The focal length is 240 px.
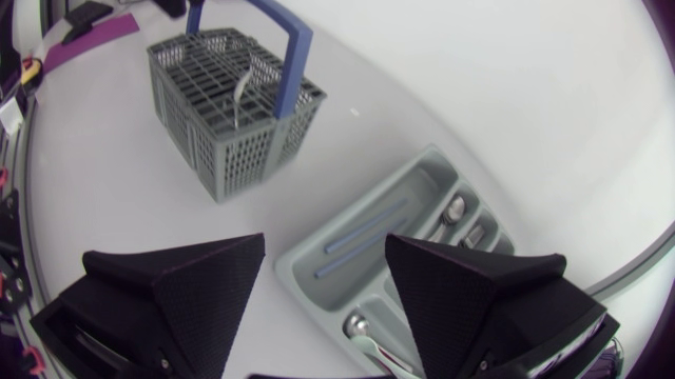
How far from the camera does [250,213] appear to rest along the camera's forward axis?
28.0 centimetres

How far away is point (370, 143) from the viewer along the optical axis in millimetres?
440

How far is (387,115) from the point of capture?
52.6 centimetres

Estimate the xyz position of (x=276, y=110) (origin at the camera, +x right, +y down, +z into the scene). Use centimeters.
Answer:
(-4.7, -6.2, 21.1)

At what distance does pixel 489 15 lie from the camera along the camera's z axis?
0.388 m

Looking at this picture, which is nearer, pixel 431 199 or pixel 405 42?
pixel 431 199

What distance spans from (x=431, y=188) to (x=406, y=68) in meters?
0.396

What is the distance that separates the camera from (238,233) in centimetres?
26.0

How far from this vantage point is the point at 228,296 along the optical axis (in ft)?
0.234

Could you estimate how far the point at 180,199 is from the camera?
25.3 cm

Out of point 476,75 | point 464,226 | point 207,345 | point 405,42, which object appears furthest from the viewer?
point 405,42

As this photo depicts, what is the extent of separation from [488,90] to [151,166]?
28.75 inches

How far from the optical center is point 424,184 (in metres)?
0.427

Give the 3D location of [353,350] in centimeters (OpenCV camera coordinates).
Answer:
(2.6, 17.4, 19.5)

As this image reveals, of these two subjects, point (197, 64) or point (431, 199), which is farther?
point (431, 199)

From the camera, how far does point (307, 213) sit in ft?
1.015

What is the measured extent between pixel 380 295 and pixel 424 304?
184 millimetres

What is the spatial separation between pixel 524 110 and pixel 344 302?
24.25 inches

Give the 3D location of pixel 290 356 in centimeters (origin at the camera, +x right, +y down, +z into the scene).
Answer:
(-3.9, 18.8, 19.9)

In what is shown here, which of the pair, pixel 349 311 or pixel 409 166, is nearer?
pixel 349 311

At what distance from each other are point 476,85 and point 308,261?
589 mm

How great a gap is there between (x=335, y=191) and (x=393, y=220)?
0.328ft

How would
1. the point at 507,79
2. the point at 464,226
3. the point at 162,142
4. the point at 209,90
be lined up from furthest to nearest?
the point at 507,79 > the point at 464,226 > the point at 162,142 > the point at 209,90
